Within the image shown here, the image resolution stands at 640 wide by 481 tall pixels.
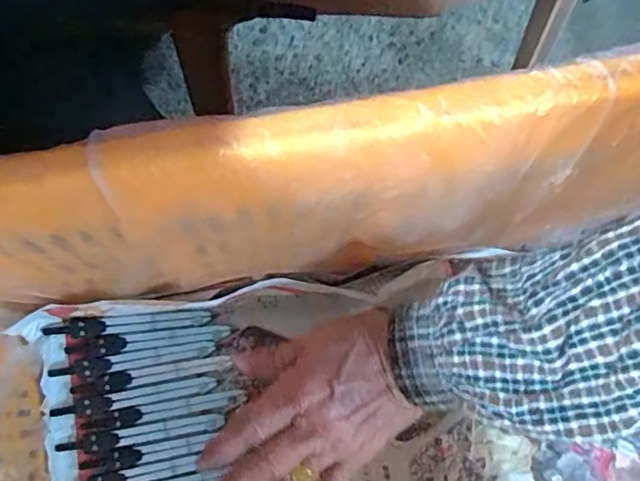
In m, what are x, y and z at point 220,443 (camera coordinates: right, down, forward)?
(-0.057, 0.116, 0.297)

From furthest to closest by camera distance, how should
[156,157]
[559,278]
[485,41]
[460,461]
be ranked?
1. [485,41]
2. [460,461]
3. [559,278]
4. [156,157]

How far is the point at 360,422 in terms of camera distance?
0.937ft

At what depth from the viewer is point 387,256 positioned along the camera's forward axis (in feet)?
1.098

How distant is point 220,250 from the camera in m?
0.270

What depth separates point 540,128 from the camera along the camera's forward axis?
21.0 cm

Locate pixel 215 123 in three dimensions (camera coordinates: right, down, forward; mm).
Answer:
(-38, -41, 195)

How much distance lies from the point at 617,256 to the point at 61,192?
222 millimetres

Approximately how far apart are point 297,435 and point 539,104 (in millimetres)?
194

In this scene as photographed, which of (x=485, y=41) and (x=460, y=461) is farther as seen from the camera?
(x=485, y=41)

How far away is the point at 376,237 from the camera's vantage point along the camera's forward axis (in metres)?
0.291

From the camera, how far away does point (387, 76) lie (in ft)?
2.646

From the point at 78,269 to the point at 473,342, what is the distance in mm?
200

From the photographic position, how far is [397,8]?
42.9 cm

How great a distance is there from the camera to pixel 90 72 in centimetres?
48.6

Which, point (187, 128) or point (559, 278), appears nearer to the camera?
point (187, 128)

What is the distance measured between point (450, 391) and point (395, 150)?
0.449ft

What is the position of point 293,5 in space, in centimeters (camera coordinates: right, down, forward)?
(-2.1, -17.0, 41.4)

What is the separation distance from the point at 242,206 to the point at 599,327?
0.524 feet

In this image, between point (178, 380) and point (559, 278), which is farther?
point (178, 380)

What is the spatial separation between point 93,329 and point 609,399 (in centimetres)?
30.0

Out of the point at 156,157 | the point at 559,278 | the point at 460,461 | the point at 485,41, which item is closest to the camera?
the point at 156,157

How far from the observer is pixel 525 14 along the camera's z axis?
32.98 inches
